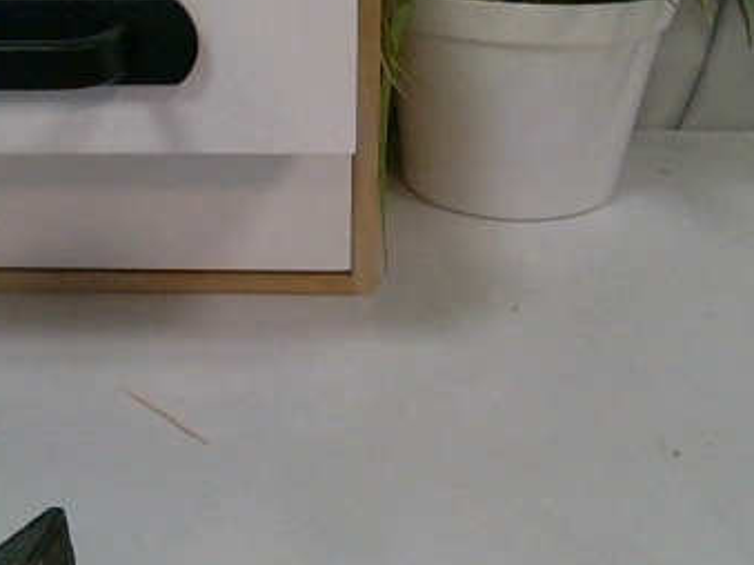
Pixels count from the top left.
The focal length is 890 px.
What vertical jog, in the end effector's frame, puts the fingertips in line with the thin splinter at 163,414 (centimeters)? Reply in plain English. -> In the end effector's frame, the vertical correction needed to align with the thin splinter at 163,414 is 14.8 cm down.
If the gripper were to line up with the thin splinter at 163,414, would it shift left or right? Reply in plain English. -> The lateral correction needed for the thin splinter at 163,414 is to the left.
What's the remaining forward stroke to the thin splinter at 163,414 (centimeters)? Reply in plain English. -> The gripper's remaining advance to be level with the thin splinter at 163,414 is 23.0 cm.
